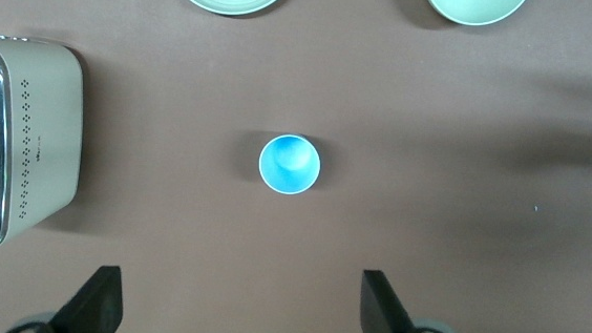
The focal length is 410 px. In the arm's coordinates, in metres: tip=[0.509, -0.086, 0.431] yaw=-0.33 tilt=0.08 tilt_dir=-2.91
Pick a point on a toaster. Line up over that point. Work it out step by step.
Toaster: at (4, 94)
Going straight down, the gripper lands at: (281, 141)
Error right in the picture ≈ -0.290 m
Error up in the picture ≈ 0.078 m
Picture right, in the arm's axes = (cos(yaw), sin(yaw)) = (cos(-0.33), sin(-0.33)) = (0.946, -0.324)
Picture up, in the arm's axes = (-sin(yaw), cos(yaw)) = (0.324, 0.946)
Move = error right × picture right + error up × picture up = -0.290 × (0.946, -0.324) + 0.078 × (0.324, 0.946) = (-0.249, 0.168) m
Target = tip + move = (0.509, -0.086) + (-0.249, 0.168) = (0.260, 0.082) m
Distance to move = √((-0.249)² + 0.168²) = 0.300 m
Lined up before the move (within 0.02 m)? 0.300 ≥ 0.02, so no
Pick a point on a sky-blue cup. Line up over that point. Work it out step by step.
Sky-blue cup: at (289, 159)
Going straight down, the gripper lands at: (281, 141)
Error right in the picture ≈ 0.010 m
Error up in the picture ≈ -0.026 m
Picture right, in the arm's axes = (cos(yaw), sin(yaw)) = (cos(-0.33), sin(-0.33)) = (0.946, -0.324)
Picture up, in the arm's axes = (-sin(yaw), cos(yaw)) = (0.324, 0.946)
Move = error right × picture right + error up × picture up = 0.010 × (0.946, -0.324) + (-0.026) × (0.324, 0.946) = (0.001, -0.028) m
Target = tip + move = (0.509, -0.086) + (0.001, -0.028) = (0.510, -0.114) m
Distance to move = √(0.001² + (-0.028)²) = 0.028 m
Lined up before the move (within 0.02 m)? 0.028 ≥ 0.02, so no
